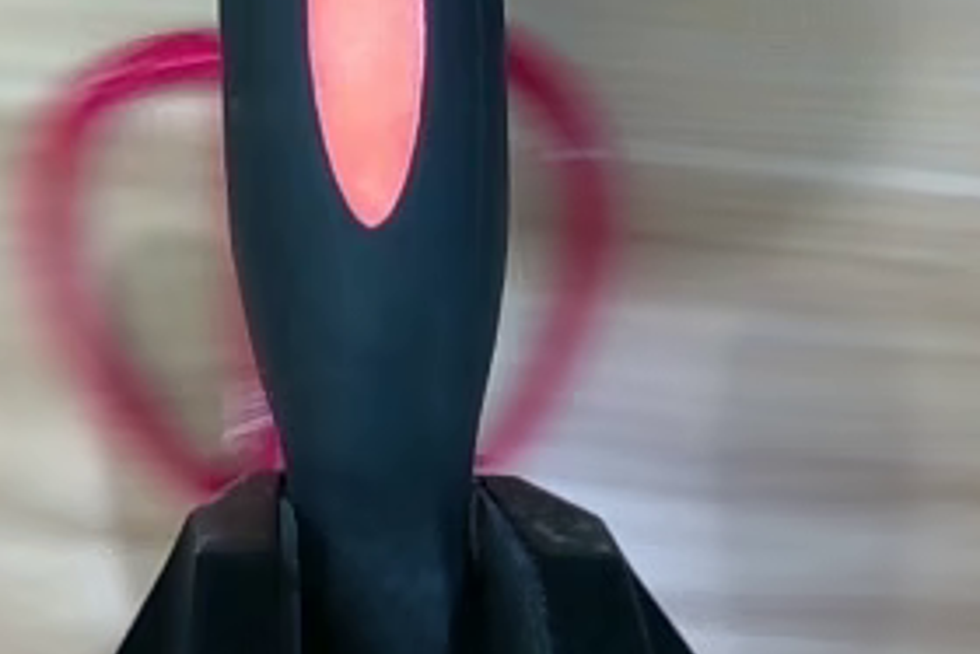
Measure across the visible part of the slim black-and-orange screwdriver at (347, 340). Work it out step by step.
Actual span ~ 2.0 cm
Endpoints: (253, 344), (495, 335)
Span in the image = sqrt((495 - 253)**2 + (344 - 335)**2) = 242 px
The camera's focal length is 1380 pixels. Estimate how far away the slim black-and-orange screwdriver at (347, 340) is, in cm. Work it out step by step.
Distance = focal length * actual span / span in the image = 1380 * 2.0 / 242 = 11.4 cm
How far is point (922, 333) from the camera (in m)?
0.23
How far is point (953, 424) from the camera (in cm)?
22.9
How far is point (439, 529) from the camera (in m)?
0.11
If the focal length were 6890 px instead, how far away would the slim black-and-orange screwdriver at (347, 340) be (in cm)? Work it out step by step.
Distance = focal length * actual span / span in the image = 6890 * 2.0 / 242 = 56.9 cm
